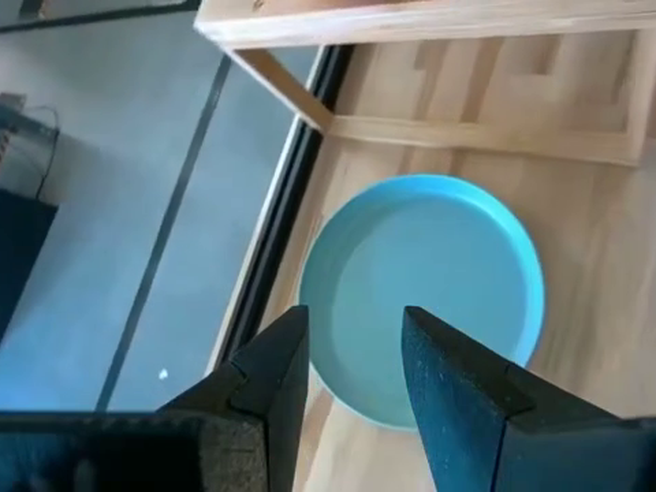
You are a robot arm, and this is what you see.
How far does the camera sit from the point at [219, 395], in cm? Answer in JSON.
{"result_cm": 6.3}
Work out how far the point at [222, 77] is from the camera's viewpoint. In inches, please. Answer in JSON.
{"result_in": 76.7}
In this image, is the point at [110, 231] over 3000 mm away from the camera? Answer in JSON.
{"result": false}
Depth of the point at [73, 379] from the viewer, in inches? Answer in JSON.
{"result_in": 78.1}
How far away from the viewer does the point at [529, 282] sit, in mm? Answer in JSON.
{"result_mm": 294}
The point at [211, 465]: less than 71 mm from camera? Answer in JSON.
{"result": true}
